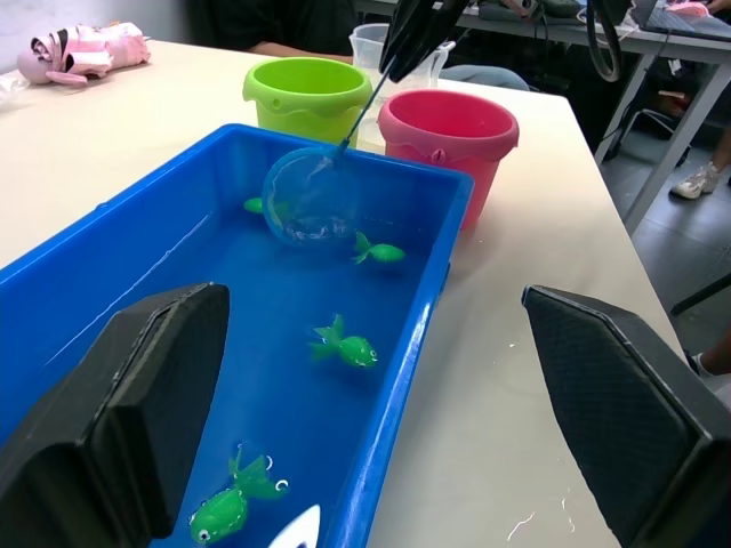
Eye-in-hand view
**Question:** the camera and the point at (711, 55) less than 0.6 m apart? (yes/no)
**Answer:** No

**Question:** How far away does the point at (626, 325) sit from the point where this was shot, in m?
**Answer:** 0.072

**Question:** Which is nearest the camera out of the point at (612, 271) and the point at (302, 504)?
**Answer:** point at (302, 504)

